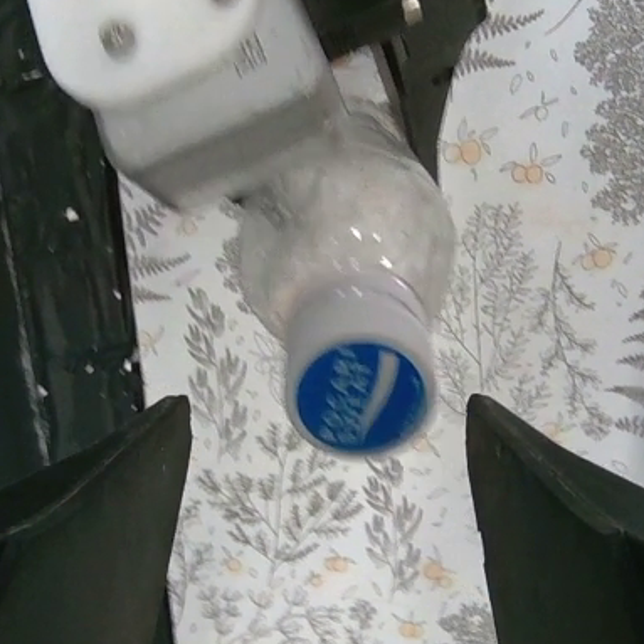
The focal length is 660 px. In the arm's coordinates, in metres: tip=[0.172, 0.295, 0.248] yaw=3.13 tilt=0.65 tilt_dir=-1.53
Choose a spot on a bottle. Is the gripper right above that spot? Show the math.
Bottle: pixel (350, 237)
Where the gripper would land: (327, 410)
Error right in the image ≈ 0.005 m
Error up in the image ≈ 0.038 m
Image right, in the arm's axes = (cos(yaw), sin(yaw)) = (cos(3.13), sin(3.13)) = (-1.000, 0.012)
Image up, in the arm's axes = (-sin(yaw), cos(yaw)) = (-0.012, -1.000)
Move = error right × image right + error up × image up = 0.005 × (-1.000, 0.012) + 0.038 × (-0.012, -1.000) = (-0.005, -0.038) m
Goal = tip + move = (0.172, 0.295) + (-0.005, -0.038) = (0.167, 0.257) m
Distance to move = √((-0.005)² + (-0.038)²) = 0.038 m
Lined up (within 0.02 m)? 0.038 ≥ 0.02, so no
